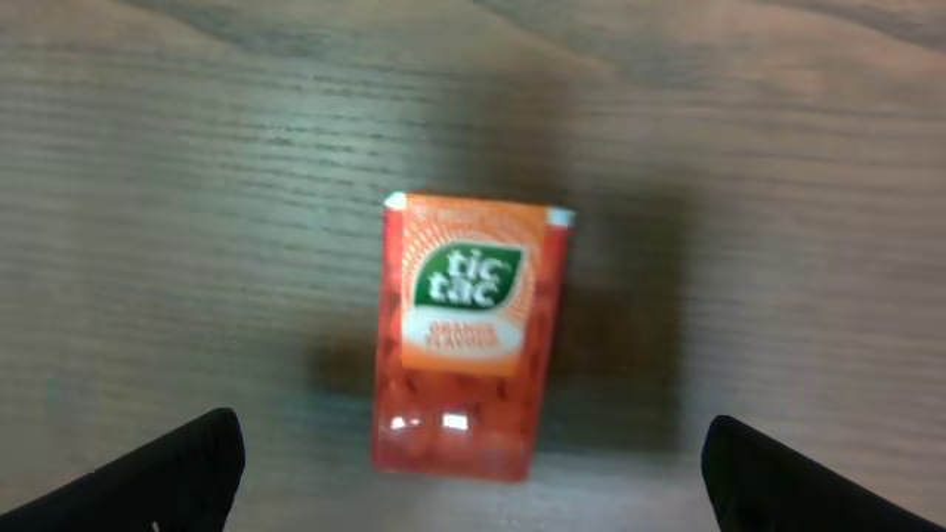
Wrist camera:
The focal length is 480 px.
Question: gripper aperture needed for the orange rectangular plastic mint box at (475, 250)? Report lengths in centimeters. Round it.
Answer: 4 cm

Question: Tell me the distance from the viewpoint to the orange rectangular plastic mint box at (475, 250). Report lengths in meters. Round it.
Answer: 0.10 m

